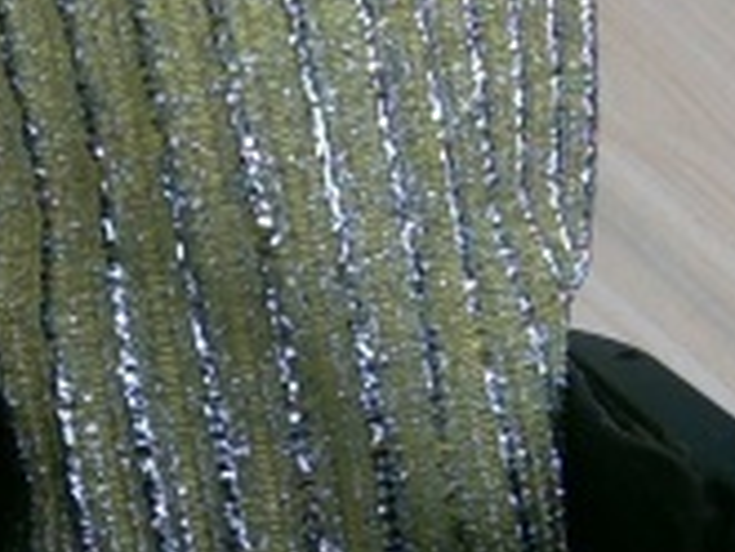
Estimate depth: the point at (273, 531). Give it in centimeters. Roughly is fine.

8 cm

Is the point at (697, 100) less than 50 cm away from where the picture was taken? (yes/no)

yes

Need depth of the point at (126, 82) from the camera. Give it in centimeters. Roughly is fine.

7 cm

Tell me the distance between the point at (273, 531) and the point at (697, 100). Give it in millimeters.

208 mm

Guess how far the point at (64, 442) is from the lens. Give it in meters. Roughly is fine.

0.08 m

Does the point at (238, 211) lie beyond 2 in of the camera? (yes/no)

yes

